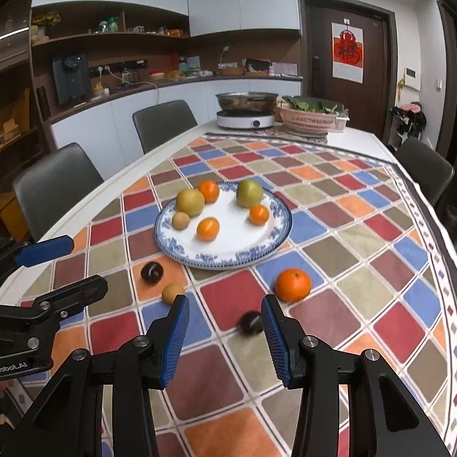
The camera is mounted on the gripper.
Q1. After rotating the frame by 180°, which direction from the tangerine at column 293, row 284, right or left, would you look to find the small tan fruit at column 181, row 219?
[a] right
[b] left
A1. [a] right

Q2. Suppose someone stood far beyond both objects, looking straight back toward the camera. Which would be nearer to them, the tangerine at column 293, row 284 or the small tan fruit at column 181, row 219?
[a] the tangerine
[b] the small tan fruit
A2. [b] the small tan fruit

